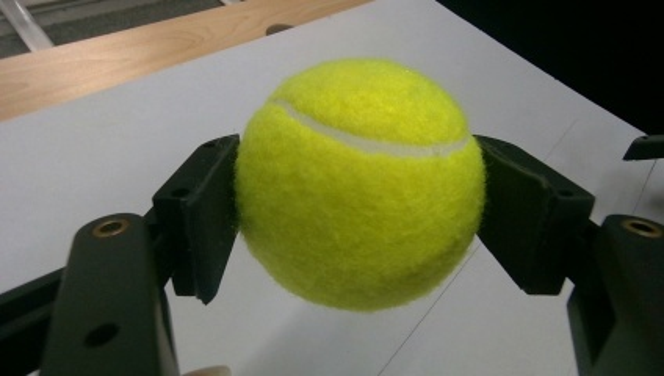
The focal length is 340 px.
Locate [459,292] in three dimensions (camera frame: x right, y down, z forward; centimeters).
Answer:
(9.2, 7.5, 24.3)

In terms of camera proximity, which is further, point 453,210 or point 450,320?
point 450,320

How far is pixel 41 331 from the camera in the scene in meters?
0.065

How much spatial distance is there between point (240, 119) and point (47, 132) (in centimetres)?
13.8

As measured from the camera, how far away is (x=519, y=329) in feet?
0.778

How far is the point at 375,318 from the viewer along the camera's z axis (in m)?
0.219

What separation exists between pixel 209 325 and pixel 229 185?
0.132 m

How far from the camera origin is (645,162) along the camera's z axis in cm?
38.8

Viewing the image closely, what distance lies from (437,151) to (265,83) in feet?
0.900

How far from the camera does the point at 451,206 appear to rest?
0.273 ft

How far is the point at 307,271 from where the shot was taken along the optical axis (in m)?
0.088

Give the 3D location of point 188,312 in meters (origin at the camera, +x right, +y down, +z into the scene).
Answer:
(-0.083, 0.072, 0.196)

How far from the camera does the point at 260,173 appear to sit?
3.42 inches

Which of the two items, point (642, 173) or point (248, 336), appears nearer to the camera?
point (248, 336)

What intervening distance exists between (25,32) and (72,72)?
1301mm

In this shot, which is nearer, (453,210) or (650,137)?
(453,210)

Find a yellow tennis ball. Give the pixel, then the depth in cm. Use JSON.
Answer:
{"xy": [359, 184], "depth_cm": 7.7}

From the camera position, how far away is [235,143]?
0.343 ft
